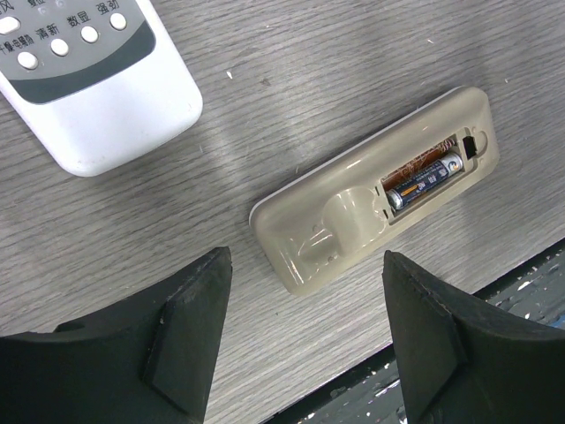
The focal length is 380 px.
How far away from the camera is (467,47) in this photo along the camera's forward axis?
18.7 cm

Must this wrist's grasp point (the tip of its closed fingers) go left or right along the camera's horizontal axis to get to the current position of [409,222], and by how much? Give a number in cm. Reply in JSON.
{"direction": "right", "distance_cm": 5.3}

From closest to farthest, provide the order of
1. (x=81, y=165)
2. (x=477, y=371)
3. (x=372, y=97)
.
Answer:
1. (x=477, y=371)
2. (x=81, y=165)
3. (x=372, y=97)

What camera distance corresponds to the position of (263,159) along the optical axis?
17.0 cm

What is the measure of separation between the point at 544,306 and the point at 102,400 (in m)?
0.31

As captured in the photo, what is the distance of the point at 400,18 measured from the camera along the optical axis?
17.2cm

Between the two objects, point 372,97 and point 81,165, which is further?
point 372,97

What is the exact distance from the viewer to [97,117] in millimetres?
131

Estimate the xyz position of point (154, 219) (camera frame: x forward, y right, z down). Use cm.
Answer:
(16.2, -5.2, 0.3)

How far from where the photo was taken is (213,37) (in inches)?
5.90

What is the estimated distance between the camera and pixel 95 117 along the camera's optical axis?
0.13m

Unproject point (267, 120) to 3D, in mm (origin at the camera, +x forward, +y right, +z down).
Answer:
(165, -6, -39)

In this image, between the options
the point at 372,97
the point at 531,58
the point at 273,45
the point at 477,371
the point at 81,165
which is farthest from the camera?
the point at 531,58

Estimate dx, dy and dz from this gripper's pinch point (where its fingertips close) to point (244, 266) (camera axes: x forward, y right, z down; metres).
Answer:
(0.032, -0.026, 0.007)

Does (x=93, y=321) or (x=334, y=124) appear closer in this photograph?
(x=93, y=321)

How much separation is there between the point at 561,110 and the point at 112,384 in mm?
270

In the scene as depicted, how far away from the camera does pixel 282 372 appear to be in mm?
206

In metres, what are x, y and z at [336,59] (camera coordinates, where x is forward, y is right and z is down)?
(0.168, 0.024, -0.068)

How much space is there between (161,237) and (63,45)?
7.7cm

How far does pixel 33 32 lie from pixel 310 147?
10.7 cm

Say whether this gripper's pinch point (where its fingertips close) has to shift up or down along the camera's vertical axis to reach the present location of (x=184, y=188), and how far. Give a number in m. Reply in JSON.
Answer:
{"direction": "up", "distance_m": 0.028}

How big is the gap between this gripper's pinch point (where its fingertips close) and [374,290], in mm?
80

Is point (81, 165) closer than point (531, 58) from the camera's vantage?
Yes

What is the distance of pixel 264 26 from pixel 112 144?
7.5 centimetres

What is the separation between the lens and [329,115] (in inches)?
6.84

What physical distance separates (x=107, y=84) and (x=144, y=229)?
0.193 ft

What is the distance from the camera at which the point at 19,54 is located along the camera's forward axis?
0.12 m
